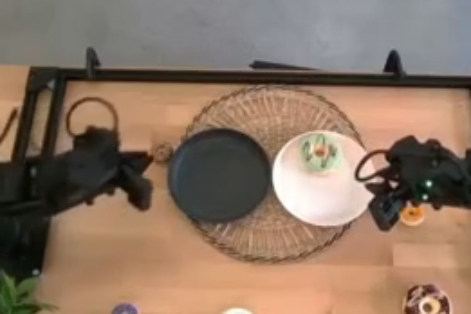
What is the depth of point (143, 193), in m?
0.89
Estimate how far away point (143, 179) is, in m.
0.90
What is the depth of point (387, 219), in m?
0.89
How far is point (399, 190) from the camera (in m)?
0.92
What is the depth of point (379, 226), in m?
0.91
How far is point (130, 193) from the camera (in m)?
0.91
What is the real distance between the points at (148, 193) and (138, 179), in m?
0.03
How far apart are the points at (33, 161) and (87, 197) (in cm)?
9.9
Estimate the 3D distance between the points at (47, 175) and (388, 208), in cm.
50.9
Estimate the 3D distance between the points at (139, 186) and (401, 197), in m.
0.41
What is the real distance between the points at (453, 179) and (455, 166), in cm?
2.4
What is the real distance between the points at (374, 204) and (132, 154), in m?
0.41
